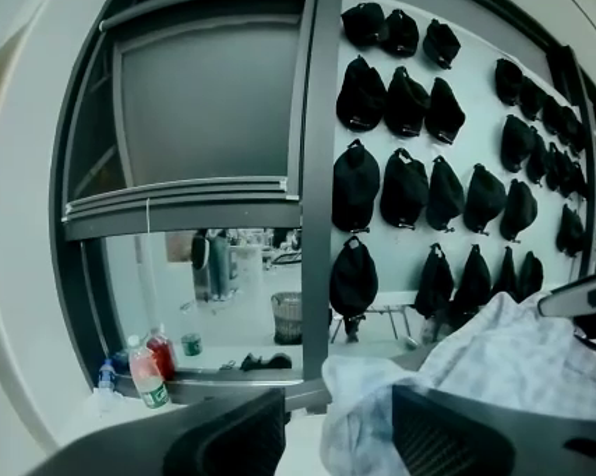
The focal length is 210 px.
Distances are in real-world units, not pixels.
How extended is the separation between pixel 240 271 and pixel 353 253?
0.437 meters

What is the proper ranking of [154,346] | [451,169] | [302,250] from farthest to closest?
[154,346] → [451,169] → [302,250]

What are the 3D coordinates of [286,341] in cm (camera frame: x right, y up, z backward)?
(-5.6, -41.6, -79.3)

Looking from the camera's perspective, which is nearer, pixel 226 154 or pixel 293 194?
pixel 293 194

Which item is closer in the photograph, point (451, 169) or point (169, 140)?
point (451, 169)

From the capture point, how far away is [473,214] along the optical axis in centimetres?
60.7

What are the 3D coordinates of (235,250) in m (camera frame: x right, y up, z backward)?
(-0.233, -0.042, -0.783)

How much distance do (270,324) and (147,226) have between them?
54.9 centimetres

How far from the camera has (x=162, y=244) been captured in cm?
79.4

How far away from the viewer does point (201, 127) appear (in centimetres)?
70.9

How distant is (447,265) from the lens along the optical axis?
603 millimetres

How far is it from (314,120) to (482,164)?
2.208 feet

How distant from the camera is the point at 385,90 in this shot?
1.933 ft

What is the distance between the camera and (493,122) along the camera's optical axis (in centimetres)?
62.6

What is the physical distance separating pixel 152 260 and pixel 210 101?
63.2cm

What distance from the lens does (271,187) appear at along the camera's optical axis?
0.562 meters

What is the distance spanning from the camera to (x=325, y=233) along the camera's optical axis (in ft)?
1.748

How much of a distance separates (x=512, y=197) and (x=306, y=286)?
88.8 cm

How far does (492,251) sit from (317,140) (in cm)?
80.2

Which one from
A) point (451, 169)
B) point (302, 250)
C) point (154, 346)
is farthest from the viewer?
point (154, 346)

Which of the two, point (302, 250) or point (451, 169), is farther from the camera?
point (451, 169)

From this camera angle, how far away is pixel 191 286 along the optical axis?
80.3cm

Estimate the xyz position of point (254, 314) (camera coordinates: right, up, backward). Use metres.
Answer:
(-0.179, -0.298, -0.800)
